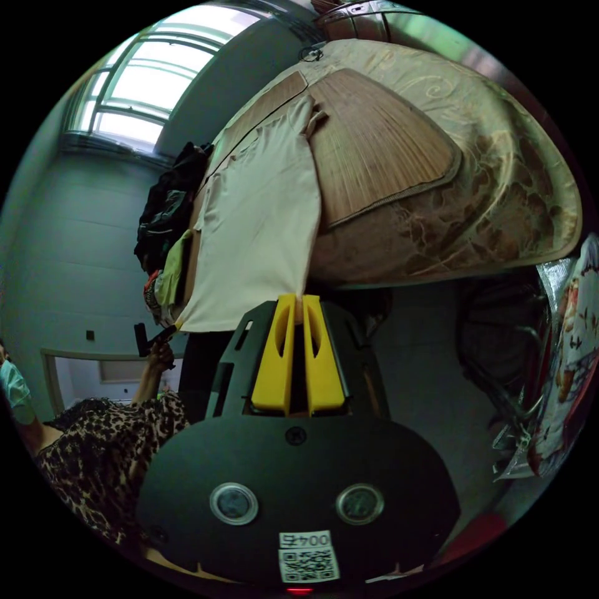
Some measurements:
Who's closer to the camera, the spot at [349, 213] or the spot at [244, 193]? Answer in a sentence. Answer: Pretty sure it's the spot at [349, 213].
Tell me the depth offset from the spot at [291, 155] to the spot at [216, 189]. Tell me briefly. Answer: Approximately 25.4 centimeters.
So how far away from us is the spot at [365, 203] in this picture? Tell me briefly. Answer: Looks like 18.6 centimeters.
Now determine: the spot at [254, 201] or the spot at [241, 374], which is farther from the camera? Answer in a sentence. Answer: The spot at [254, 201] sits farther back.
